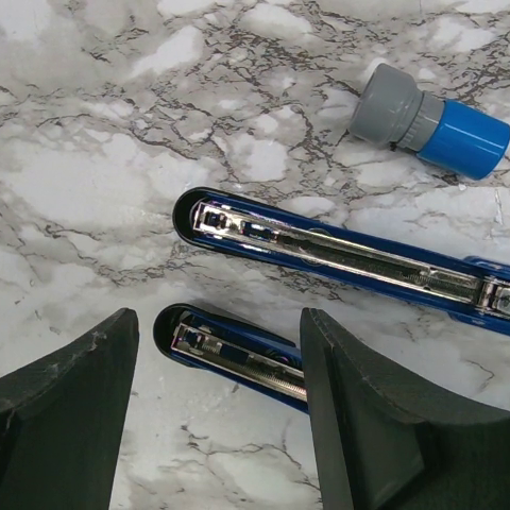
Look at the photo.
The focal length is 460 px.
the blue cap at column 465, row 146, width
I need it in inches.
Around 1.2 inches, I'd say.
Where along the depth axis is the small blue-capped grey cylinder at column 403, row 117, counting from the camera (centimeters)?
I'd estimate 19.4 centimeters.
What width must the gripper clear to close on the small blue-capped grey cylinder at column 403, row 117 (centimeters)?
About 2.5 centimeters.
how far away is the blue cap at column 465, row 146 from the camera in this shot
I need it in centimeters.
19.6 centimeters, roughly.
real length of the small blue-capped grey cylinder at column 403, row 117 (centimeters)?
I'd guess 6.5 centimeters.
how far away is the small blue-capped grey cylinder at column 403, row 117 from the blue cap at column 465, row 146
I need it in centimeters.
approx 3.0 centimeters
